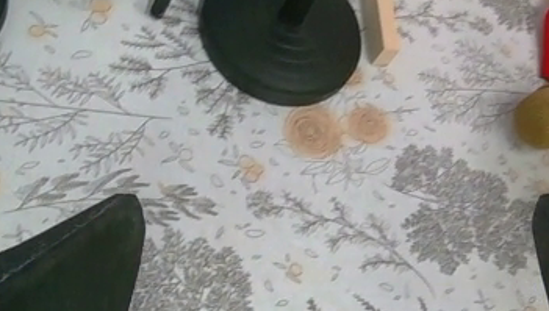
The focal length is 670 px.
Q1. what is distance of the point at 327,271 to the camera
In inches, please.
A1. 16.0

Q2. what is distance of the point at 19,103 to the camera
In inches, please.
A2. 15.6

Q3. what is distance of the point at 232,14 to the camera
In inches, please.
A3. 17.2

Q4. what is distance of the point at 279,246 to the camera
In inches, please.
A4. 15.9

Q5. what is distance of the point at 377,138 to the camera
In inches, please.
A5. 17.8

